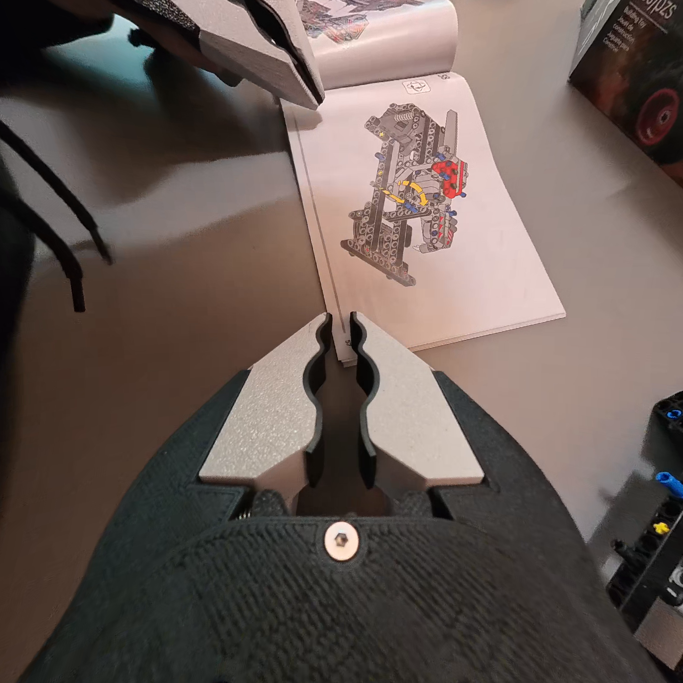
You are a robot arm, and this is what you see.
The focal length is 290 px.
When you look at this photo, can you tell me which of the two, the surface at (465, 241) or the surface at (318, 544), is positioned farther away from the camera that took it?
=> surface at (465, 241)
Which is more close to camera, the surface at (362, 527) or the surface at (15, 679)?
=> surface at (362, 527)
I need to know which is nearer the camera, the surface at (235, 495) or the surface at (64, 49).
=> surface at (235, 495)
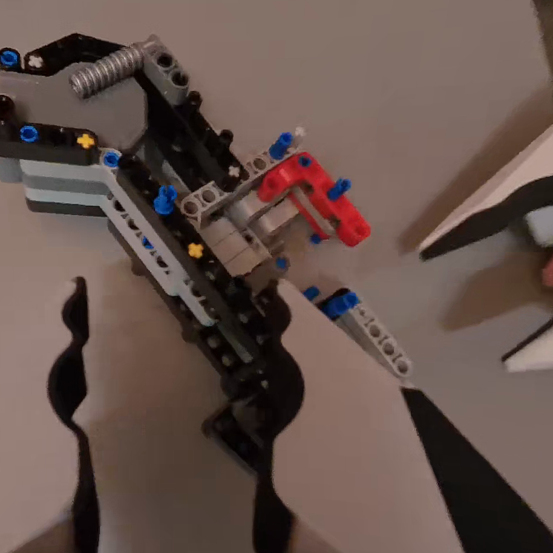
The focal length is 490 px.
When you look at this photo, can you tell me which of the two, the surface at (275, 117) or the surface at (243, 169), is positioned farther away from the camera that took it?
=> surface at (275, 117)
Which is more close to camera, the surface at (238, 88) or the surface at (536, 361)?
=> surface at (536, 361)
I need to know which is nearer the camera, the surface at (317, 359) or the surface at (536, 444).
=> surface at (317, 359)
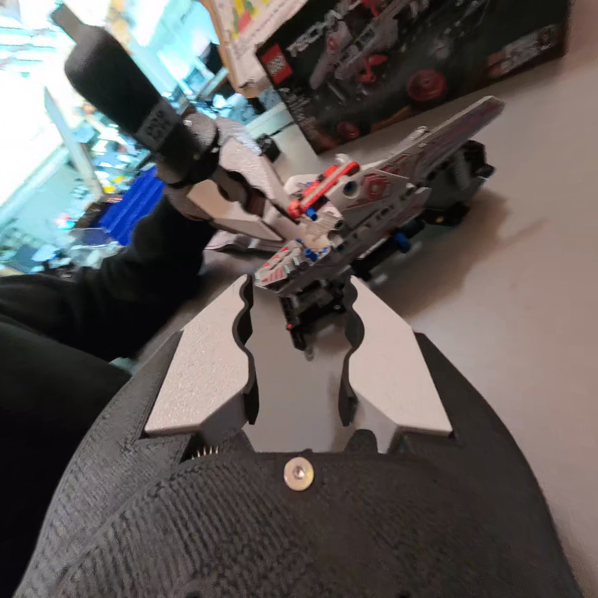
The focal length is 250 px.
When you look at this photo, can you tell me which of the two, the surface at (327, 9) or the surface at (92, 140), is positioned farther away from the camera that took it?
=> surface at (92, 140)
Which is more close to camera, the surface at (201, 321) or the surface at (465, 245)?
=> surface at (201, 321)
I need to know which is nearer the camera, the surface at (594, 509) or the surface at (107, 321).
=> surface at (594, 509)
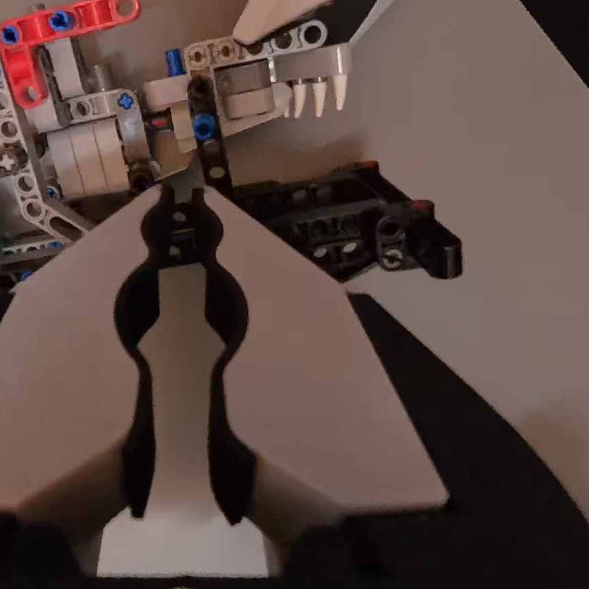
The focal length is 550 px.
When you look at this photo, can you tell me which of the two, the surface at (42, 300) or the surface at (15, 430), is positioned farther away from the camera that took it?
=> surface at (42, 300)
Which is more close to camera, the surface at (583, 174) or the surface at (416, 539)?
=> surface at (416, 539)
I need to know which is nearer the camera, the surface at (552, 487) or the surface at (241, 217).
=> surface at (552, 487)
